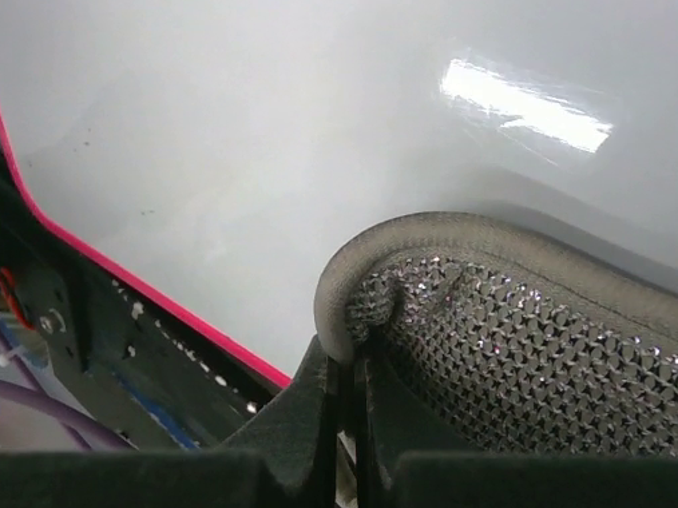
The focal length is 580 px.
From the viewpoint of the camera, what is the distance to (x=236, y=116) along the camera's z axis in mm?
153

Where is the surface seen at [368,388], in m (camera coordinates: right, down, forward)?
(0.005, 0.024, 0.102)

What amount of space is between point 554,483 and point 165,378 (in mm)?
243

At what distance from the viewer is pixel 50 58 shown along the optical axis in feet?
0.677

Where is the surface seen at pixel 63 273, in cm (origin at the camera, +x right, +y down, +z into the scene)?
(-12.5, 0.9, 26.6)

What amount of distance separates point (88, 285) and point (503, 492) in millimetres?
268

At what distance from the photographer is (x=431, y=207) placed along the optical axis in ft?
0.405

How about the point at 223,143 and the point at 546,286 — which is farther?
the point at 223,143

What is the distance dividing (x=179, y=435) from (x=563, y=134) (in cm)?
22.9

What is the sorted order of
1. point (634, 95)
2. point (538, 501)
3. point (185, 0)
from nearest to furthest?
1. point (538, 501)
2. point (634, 95)
3. point (185, 0)

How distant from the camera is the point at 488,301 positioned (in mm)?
115

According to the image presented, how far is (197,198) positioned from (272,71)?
0.057m

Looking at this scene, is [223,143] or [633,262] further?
[223,143]

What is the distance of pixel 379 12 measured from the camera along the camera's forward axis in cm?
11.3

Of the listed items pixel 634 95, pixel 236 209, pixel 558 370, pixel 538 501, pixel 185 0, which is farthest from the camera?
pixel 236 209

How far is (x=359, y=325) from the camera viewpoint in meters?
0.129

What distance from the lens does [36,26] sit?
204mm

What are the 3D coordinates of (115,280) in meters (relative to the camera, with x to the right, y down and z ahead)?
(-0.096, 0.011, 0.251)

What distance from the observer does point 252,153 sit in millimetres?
155

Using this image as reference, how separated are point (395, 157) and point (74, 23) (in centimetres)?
12.5

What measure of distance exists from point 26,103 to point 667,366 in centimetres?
24.0

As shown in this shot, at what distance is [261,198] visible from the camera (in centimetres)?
16.0

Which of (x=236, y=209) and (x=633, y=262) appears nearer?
(x=633, y=262)
